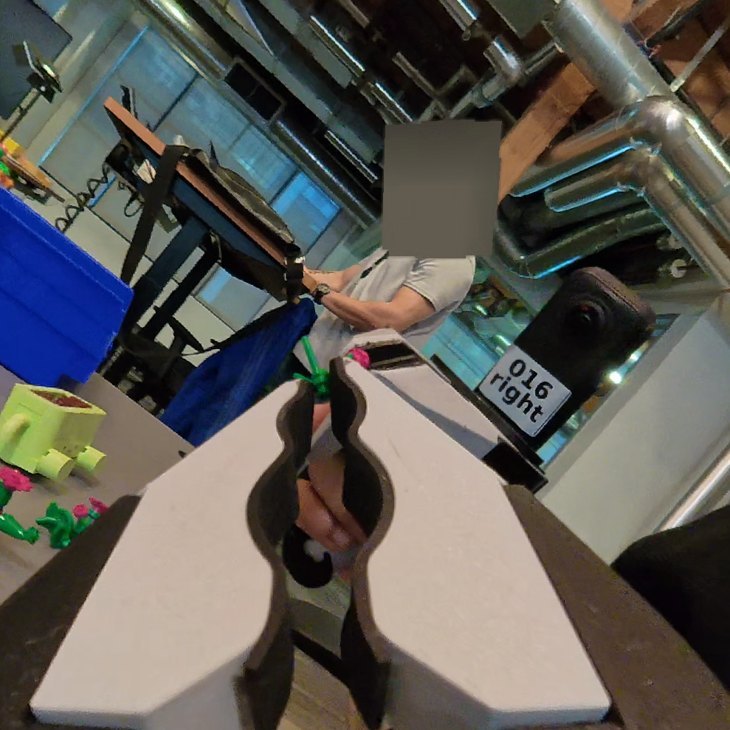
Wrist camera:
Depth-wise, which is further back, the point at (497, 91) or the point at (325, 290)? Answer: That's the point at (497, 91).
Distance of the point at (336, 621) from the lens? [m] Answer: It's 0.502 m away.
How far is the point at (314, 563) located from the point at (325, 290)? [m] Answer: About 1.785 m.
